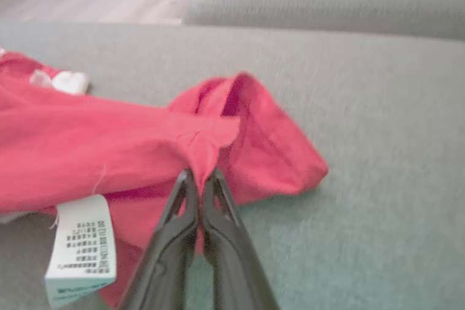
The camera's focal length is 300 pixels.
A ruler laid along the label near [82, 264] would read about four centimetres.
